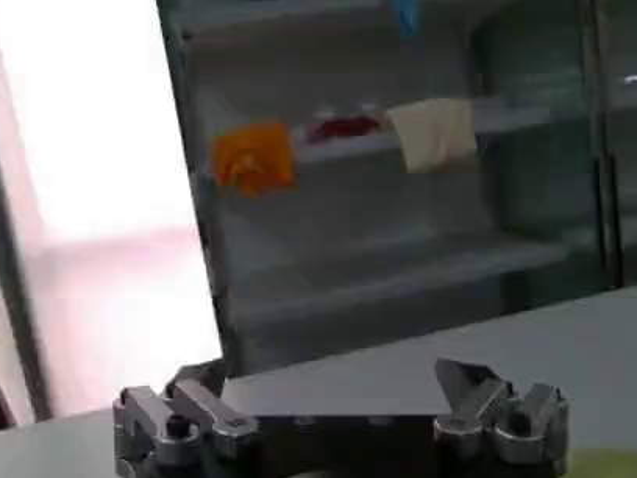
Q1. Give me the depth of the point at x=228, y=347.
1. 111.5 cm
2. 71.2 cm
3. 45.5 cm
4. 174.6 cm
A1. 1

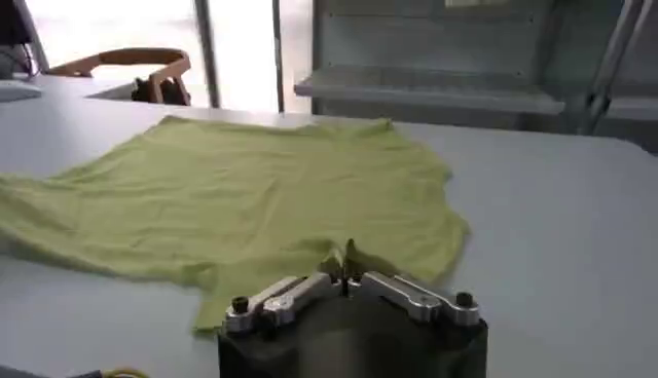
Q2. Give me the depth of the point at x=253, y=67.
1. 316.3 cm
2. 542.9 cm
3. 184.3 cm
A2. 3

